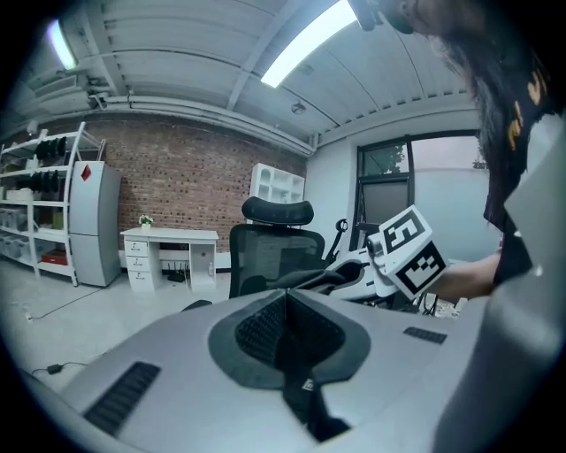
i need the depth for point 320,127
86.4 inches, roughly.
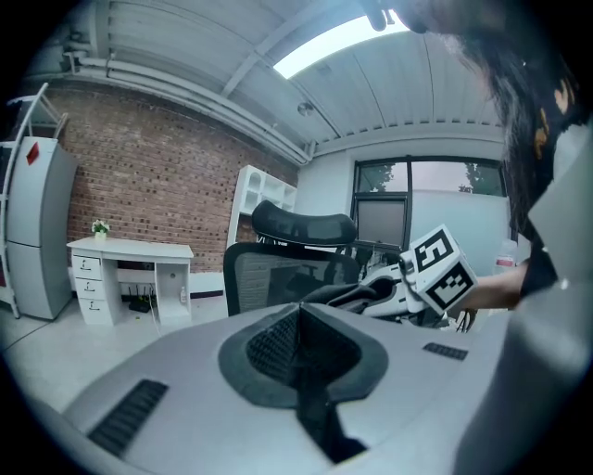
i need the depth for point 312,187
100.8 inches, roughly.
